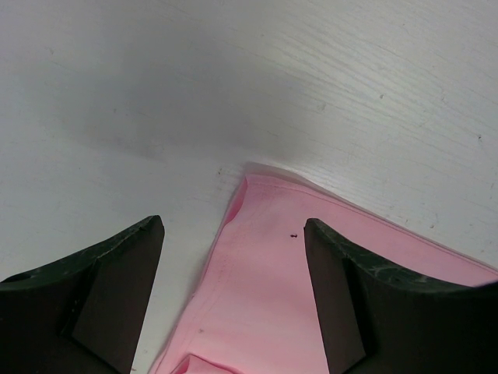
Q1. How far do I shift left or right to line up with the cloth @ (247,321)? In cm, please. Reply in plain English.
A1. Estimate: 0.9 centimetres to the right.

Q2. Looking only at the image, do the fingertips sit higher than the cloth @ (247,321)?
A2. Yes.

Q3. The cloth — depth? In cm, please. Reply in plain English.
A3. 23.8 centimetres, roughly.

